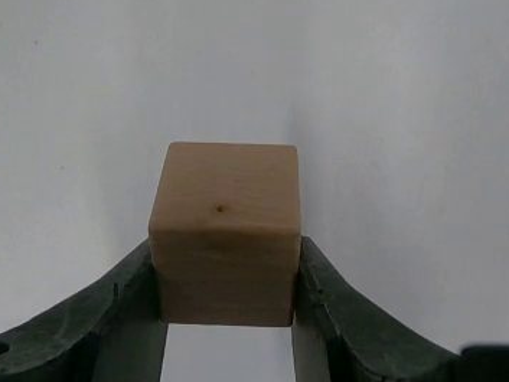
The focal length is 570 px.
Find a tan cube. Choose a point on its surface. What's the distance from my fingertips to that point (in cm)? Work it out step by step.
Where the fingertips would meet: pixel (230, 245), depth ~ 14.9 cm
Tan cube: pixel (225, 221), depth ~ 11.6 cm
Forward = object depth - fingertip depth = 11.6 - 14.9 = -3.3 cm
Right of the fingertips ~ 0.0 cm
Down from the fingertips ~ -0.9 cm
Straight-line distance = sqrt(forward**2 + right**2 + down**2) = sqrt((-3.3)**2 + 0.0**2 + (-0.9)**2) = 3.4 cm
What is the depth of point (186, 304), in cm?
12.9
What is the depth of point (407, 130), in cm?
21.7
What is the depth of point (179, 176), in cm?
12.6
